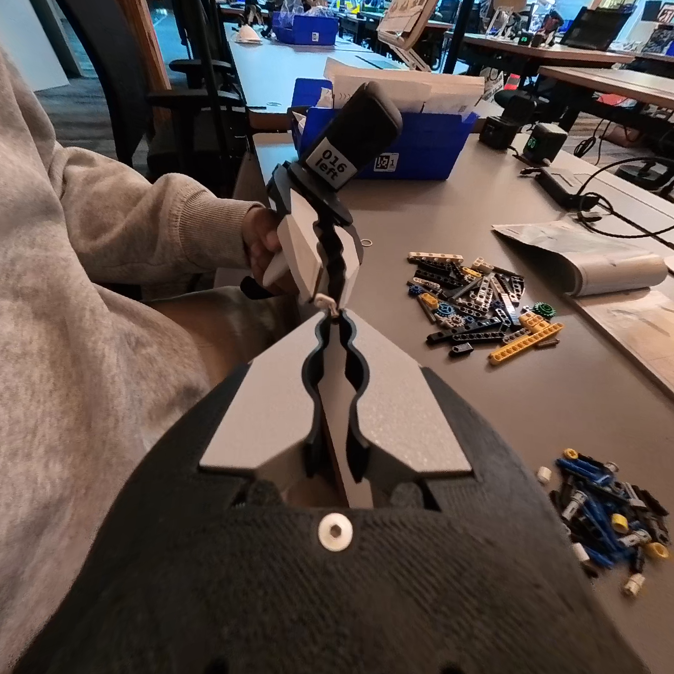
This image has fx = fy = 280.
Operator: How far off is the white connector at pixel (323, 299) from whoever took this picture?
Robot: It's about 169 mm away.
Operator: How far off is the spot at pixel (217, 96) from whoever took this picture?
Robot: It's about 681 mm away.
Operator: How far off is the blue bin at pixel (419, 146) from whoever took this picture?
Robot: It's about 477 mm away.
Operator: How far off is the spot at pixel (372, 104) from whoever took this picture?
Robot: It's about 209 mm away.
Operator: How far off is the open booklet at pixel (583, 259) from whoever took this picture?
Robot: It's about 327 mm away.
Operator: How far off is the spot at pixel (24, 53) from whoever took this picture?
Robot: It's about 2713 mm away.
